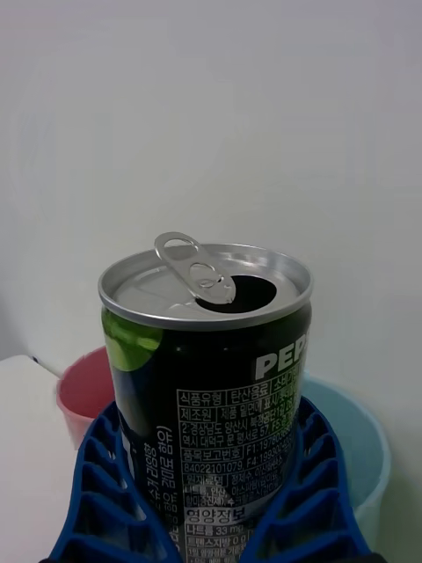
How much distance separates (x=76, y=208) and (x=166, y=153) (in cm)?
21.6

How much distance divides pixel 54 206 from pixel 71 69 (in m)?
0.211

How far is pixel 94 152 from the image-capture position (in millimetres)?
446

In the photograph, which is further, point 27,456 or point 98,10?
point 27,456

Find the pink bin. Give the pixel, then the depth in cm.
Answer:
(78,399), 38.5 cm

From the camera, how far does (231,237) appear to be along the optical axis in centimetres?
34.1

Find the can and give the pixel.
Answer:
(212,388)

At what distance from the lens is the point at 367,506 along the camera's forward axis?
203 mm

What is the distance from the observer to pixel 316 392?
318 mm

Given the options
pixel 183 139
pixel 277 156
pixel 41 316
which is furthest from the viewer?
pixel 41 316

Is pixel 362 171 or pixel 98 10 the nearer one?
pixel 362 171

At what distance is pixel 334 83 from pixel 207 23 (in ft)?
0.435

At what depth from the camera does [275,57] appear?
26.5cm

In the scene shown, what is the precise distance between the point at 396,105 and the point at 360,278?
122 millimetres

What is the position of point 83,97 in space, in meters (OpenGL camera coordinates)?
(-0.156, 0.235, -0.429)

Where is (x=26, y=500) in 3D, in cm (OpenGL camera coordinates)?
(-25.6, -30.8, -48.5)

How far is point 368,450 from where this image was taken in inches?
10.44

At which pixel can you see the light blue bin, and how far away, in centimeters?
(369, 458), 26.2 centimeters

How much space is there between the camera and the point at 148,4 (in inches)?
12.92

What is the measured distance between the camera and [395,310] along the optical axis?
26.0 cm
